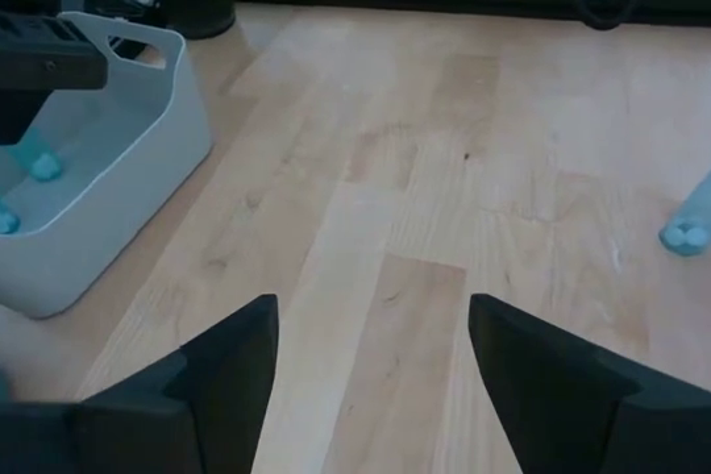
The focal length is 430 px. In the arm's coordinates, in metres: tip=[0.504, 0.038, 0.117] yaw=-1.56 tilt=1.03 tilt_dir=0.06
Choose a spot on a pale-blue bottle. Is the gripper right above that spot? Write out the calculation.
Pale-blue bottle: pixel (32, 152)
Going straight down, the gripper lands at: (381, 436)
Error right in the image ≈ -0.245 m
Error up in the image ≈ 0.194 m
Image right, in the arm's axes = (cos(yaw), sin(yaw)) = (cos(-1.56), sin(-1.56)) = (0.011, -1.000)
Image up, in the arm's axes = (-sin(yaw), cos(yaw)) = (1.000, 0.011)
Move = error right × image right + error up × image up = -0.245 × (0.011, -1.000) + 0.194 × (1.000, 0.011) = (0.191, 0.247) m
New position = tip + move = (0.504, 0.038) + (0.191, 0.247) = (0.695, 0.285) m
Distance to move = √(0.191² + 0.247²) = 0.312 m
Lined up (within 0.02 m)? 0.312 ≥ 0.02, so no
